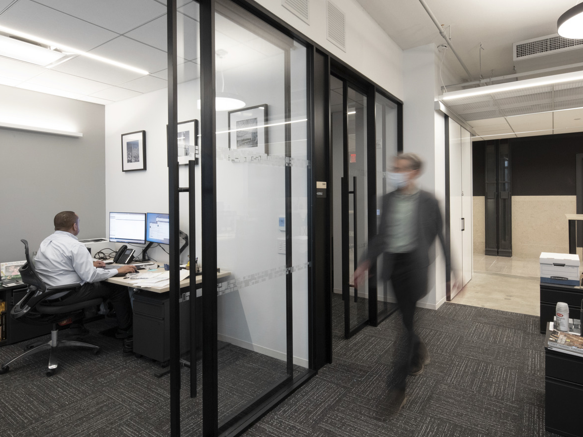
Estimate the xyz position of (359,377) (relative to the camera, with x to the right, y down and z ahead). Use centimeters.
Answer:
(48, 112, 256)

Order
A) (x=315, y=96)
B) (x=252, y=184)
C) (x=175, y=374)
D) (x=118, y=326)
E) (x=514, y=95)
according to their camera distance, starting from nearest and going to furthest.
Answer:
1. (x=175, y=374)
2. (x=252, y=184)
3. (x=315, y=96)
4. (x=118, y=326)
5. (x=514, y=95)

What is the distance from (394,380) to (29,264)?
2.72 metres

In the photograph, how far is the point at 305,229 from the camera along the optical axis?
2574mm

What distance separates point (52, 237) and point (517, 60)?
497 cm

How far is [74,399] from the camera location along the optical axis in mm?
2382

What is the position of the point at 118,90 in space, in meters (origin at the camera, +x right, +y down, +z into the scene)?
(-1.88, -1.40, 4.04)

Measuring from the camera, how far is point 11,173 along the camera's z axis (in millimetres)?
3757

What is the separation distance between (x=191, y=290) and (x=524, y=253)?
26.4 ft

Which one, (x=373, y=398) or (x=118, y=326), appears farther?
(x=118, y=326)

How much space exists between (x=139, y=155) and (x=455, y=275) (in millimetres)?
3489

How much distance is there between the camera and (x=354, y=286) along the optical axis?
3.10m

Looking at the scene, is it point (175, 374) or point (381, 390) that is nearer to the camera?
point (175, 374)

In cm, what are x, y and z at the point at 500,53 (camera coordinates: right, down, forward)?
(253, -199, 440)

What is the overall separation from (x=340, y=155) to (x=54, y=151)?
126 inches

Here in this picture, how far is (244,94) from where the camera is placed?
6.76 feet

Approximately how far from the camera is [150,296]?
281 cm

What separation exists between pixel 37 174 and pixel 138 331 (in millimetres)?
2271

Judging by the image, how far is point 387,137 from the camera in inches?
157

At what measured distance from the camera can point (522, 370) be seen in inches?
103

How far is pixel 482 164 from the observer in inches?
315

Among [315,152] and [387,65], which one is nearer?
[315,152]

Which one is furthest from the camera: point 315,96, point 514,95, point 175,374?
point 514,95
